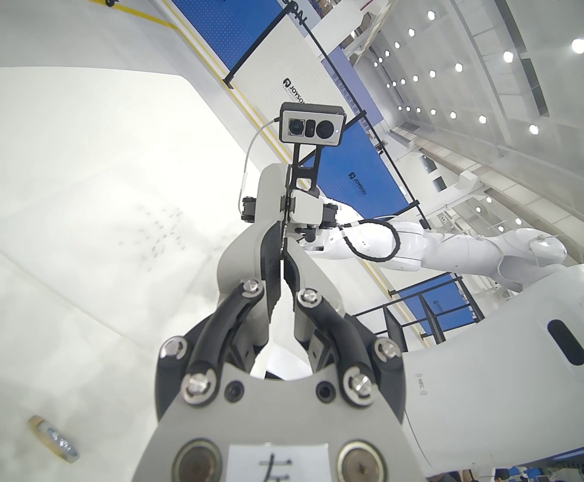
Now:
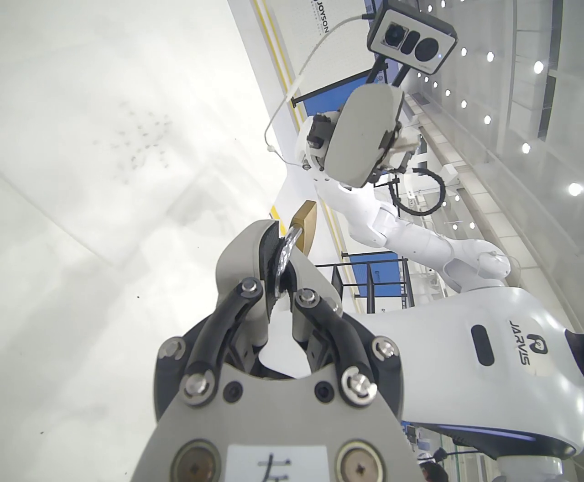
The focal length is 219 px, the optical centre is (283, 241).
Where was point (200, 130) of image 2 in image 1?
[209, 212]
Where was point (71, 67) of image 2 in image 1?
[95, 191]
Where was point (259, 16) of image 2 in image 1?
[248, 114]
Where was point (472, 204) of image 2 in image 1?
[507, 200]
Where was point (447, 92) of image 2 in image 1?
[432, 111]
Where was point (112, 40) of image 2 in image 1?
[125, 165]
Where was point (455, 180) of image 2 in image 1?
[478, 184]
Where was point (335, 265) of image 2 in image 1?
[384, 306]
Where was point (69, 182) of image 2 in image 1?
[101, 279]
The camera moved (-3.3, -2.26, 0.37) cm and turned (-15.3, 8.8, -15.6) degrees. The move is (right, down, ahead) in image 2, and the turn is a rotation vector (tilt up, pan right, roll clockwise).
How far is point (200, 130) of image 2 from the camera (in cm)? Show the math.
In image 1: (209, 212)
Lens distortion: small
With the camera's turn undone = (209, 212) rotated by (15.3, -8.8, 15.6) degrees = (182, 117)
Parallax in x = 182 - 200 = -18 px
Pixels from centre = 182 - 283 = -101 px
Depth = (focal length × move right - pixels from centre × move ahead) / parallax = (219 × (-3.3) - (-101) × 0.37) / (-18) = (-722.7 - (-37.37)) / (-18) = -685.33 / (-18) = 38.1 cm
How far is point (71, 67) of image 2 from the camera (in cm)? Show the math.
In image 1: (95, 191)
Lens distortion: too large to triangulate
Estimated depth ≈ 20.6 cm
